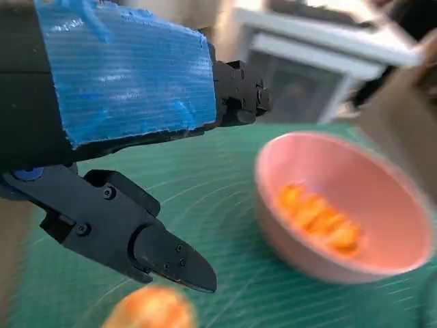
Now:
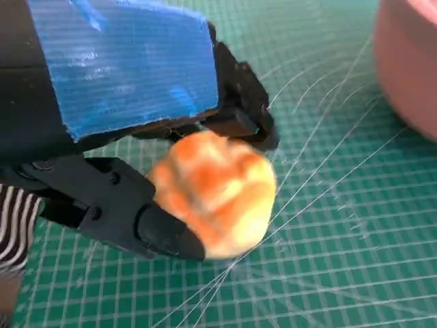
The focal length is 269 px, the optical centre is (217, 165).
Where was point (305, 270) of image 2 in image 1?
out of view
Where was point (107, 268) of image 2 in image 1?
out of view
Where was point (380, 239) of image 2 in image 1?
out of view
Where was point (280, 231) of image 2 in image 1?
out of view
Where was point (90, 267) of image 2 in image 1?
out of view
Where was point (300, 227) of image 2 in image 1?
out of view
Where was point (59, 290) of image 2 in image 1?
out of view
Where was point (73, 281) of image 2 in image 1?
out of view
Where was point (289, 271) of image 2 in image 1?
out of view
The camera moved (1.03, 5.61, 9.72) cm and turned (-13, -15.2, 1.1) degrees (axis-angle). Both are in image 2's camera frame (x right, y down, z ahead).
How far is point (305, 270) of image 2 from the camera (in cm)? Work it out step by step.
Match in image 1: out of view, so can't triangulate
Depth by eye ~ 15.3 cm
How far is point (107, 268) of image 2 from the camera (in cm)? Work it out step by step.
Match in image 1: out of view, so can't triangulate
Depth by eye ~ 15.5 cm
